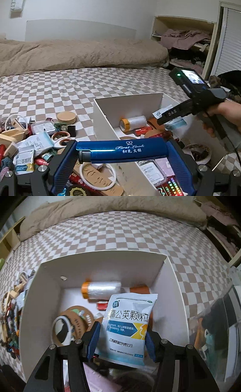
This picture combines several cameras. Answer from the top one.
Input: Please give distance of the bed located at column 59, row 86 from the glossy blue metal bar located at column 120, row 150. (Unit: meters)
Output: approximately 0.63 meters
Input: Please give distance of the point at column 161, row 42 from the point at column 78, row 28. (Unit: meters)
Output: approximately 0.91 meters
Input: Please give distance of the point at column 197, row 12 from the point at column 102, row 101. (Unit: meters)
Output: approximately 1.24 meters
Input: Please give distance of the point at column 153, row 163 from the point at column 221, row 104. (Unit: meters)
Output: approximately 0.19 meters
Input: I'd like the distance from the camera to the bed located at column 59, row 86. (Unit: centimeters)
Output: approximately 63 centimeters
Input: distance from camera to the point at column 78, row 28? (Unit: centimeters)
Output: approximately 107 centimeters
